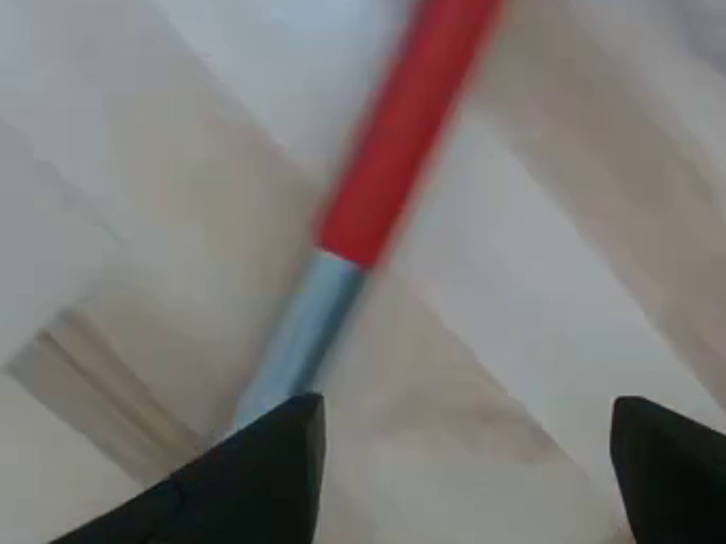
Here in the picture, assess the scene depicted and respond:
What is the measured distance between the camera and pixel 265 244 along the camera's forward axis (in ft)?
0.58

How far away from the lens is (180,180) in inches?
6.83

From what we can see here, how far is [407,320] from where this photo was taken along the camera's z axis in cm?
18.4

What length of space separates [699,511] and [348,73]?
13.2 cm

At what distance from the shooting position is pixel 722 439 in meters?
0.08

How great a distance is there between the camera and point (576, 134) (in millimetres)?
182

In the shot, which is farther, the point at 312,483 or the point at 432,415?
the point at 432,415

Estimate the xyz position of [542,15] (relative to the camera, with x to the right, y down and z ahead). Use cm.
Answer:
(4.7, -6.6, 17.7)

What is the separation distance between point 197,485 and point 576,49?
153mm

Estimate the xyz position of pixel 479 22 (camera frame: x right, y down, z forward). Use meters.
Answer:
(0.028, -0.058, 0.162)

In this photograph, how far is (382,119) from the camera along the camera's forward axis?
164 millimetres

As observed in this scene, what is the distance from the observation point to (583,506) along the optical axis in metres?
0.20

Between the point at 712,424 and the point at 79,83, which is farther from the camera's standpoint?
the point at 712,424

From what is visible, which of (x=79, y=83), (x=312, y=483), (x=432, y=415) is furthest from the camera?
(x=432, y=415)

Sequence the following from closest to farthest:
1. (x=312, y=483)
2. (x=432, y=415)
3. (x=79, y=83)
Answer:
(x=312, y=483) < (x=79, y=83) < (x=432, y=415)

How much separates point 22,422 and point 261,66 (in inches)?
4.23

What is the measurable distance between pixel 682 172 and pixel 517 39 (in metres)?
0.06

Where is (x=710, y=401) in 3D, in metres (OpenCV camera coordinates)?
(0.104, 0.039, 0.197)

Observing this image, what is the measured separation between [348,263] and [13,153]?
8.3cm

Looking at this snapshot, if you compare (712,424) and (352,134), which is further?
(712,424)

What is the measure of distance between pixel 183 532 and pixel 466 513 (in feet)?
0.48

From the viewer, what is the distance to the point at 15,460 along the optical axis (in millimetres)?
178

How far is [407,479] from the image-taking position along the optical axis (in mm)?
190
